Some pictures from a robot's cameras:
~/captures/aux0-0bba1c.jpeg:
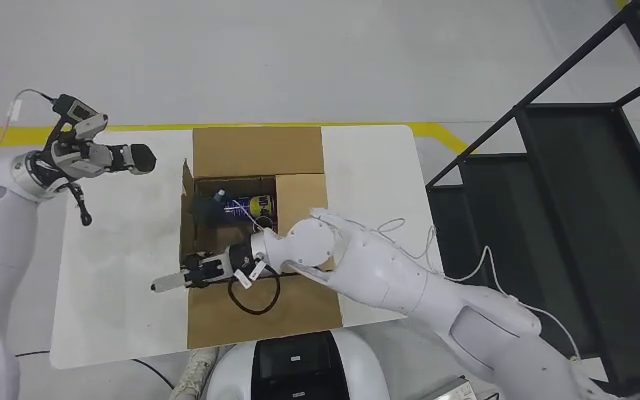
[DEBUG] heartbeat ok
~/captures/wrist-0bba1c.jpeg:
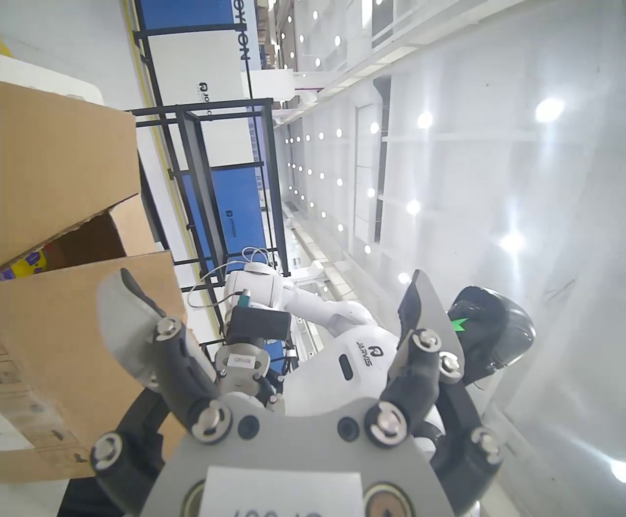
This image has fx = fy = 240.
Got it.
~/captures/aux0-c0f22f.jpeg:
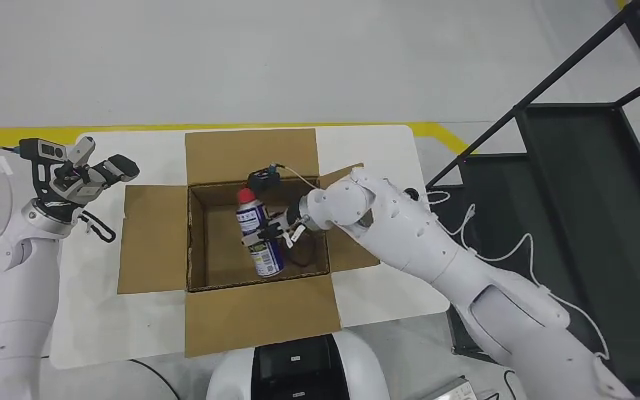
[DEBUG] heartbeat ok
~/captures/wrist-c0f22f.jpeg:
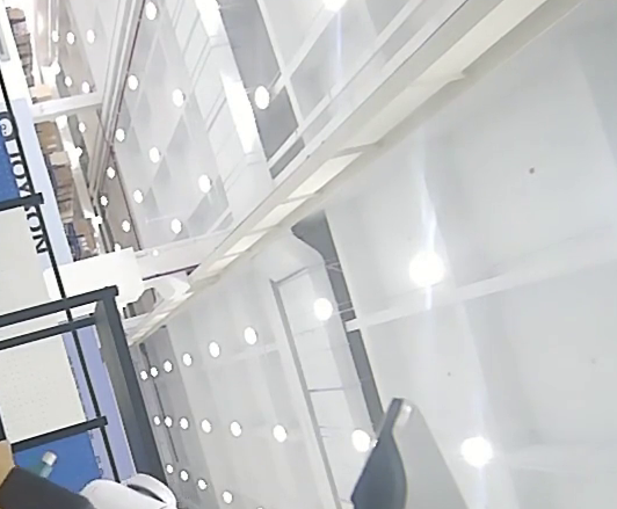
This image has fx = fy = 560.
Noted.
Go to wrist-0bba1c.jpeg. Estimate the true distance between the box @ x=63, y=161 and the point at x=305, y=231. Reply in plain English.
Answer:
Just about 764 centimetres.
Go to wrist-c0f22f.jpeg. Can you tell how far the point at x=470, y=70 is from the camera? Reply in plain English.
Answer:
The depth is 530 centimetres.
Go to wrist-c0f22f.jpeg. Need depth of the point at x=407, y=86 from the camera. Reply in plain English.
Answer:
I'd estimate 506 centimetres.
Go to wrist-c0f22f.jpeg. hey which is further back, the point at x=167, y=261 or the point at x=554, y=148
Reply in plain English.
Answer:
The more distant is the point at x=167, y=261.
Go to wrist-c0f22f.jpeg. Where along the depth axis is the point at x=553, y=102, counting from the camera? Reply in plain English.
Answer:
I'd estimate 490 centimetres.
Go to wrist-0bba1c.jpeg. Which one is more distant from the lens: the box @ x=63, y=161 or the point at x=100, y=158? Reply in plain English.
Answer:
The point at x=100, y=158 sits farther back.
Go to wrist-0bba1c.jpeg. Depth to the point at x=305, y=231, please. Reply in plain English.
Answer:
Roughly 777 centimetres from the viewpoint.
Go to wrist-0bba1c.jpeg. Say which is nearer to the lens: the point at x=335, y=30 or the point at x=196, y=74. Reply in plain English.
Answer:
Going with the point at x=196, y=74.
